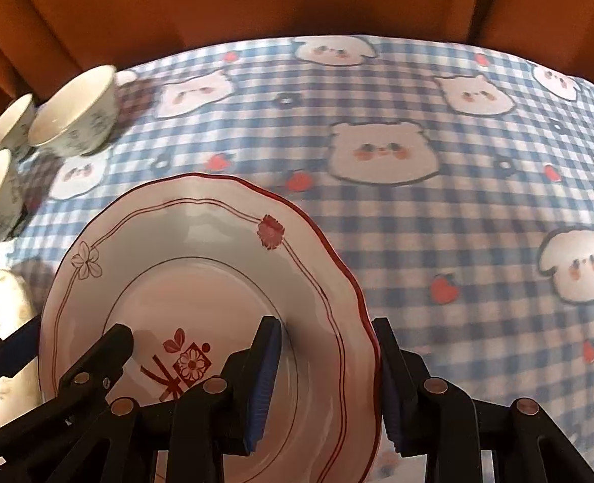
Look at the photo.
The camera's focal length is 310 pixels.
**Question:** Depth of pixel x=268, y=379 from the viewer, in centimetres?
**Answer:** 9.4 cm

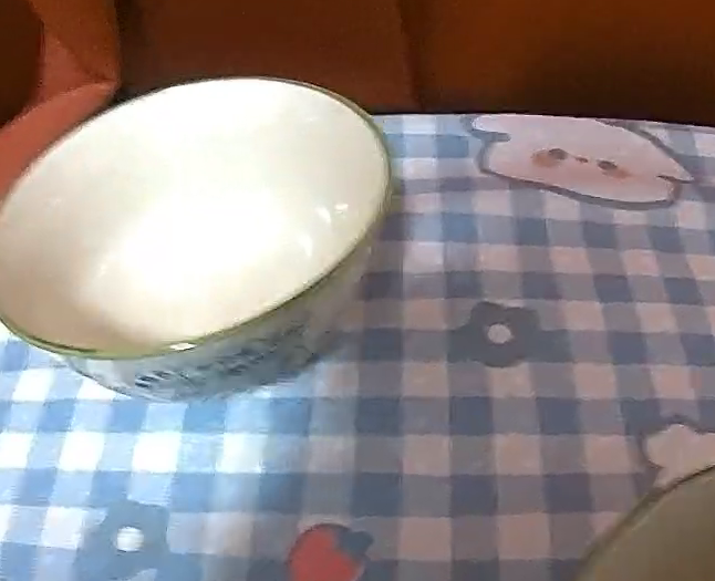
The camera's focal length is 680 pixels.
**Question:** Depth of pixel x=558, y=259 from the viewer, in centimetres?
**Answer:** 26.1 cm

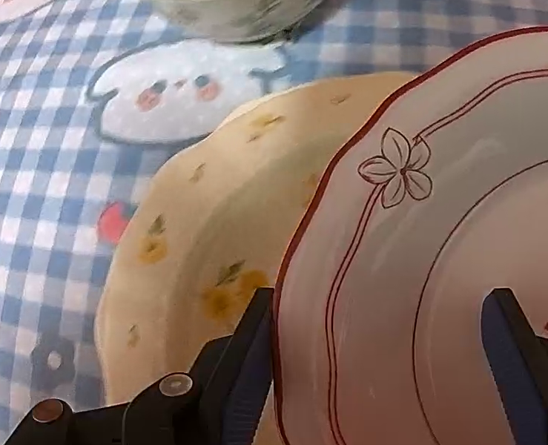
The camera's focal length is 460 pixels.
**Question:** Depth of pixel x=42, y=5 from the viewer, in centimetres?
**Answer:** 30.5 cm

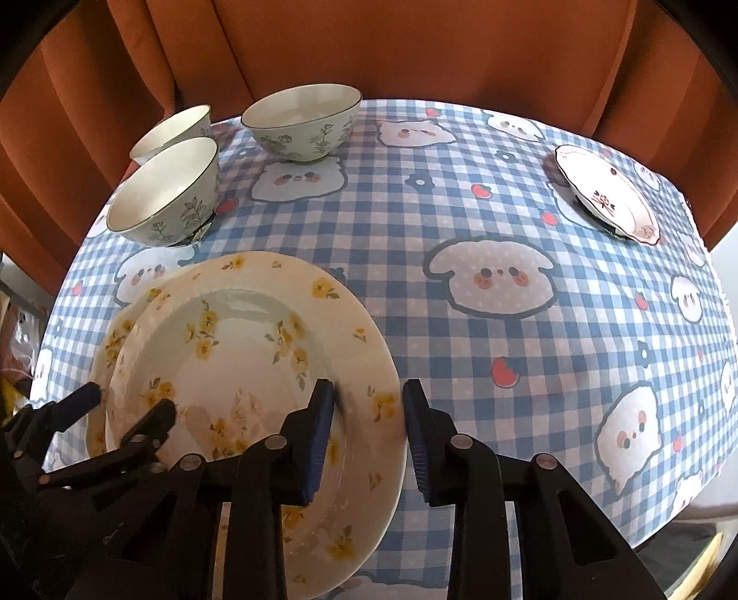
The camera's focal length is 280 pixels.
**Question:** Depth of pixel x=477, y=195 from the viewer, in centimetres?
**Answer:** 25.2 cm

